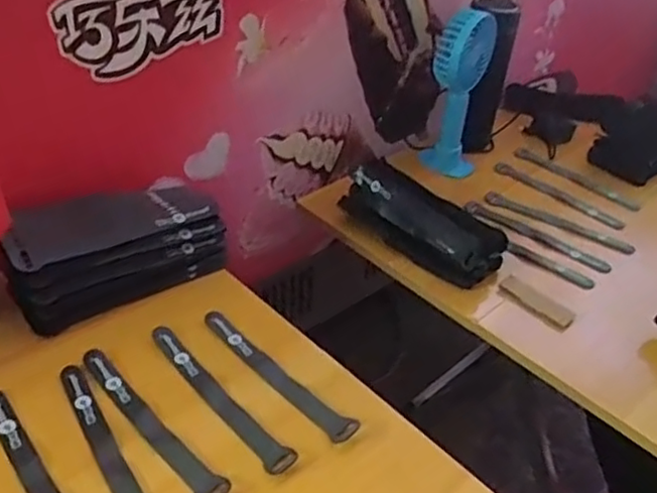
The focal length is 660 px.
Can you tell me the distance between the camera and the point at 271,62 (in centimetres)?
78.5

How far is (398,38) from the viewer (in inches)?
35.75

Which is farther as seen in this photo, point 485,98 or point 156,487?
point 485,98

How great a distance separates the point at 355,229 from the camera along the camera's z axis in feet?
2.701

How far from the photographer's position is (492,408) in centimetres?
105.9

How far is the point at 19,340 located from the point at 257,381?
0.229m

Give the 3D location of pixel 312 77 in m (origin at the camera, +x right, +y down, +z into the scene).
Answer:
(-0.020, -0.215, 0.850)

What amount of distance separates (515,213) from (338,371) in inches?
16.13

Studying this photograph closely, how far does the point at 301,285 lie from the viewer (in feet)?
4.007

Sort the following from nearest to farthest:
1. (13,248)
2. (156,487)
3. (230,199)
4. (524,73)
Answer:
(156,487)
(13,248)
(230,199)
(524,73)

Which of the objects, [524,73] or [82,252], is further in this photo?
[524,73]

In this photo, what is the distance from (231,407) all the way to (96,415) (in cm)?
11.1

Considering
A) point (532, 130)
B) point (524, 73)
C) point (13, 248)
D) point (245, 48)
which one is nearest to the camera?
point (13, 248)

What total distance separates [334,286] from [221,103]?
49.1cm

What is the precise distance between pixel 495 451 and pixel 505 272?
436 millimetres

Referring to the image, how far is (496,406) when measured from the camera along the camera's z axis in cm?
105.1

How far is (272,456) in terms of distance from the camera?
52.5cm

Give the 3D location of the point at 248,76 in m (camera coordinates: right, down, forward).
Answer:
(-0.092, -0.196, 0.772)

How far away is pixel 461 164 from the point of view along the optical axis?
952 mm

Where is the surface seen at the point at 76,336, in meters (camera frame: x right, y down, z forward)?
(-0.236, 0.084, 0.621)

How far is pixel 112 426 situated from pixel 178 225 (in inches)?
8.18

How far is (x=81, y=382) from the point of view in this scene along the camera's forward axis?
0.575 m

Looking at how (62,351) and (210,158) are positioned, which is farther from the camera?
(210,158)
